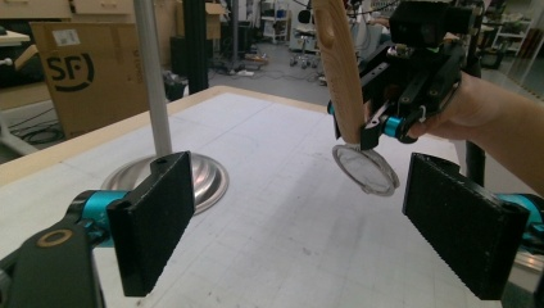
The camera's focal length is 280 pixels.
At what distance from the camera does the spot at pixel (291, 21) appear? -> About 463.3 centimetres
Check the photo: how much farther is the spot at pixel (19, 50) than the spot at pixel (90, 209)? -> About 148.6 centimetres
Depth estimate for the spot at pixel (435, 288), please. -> About 24.4 centimetres
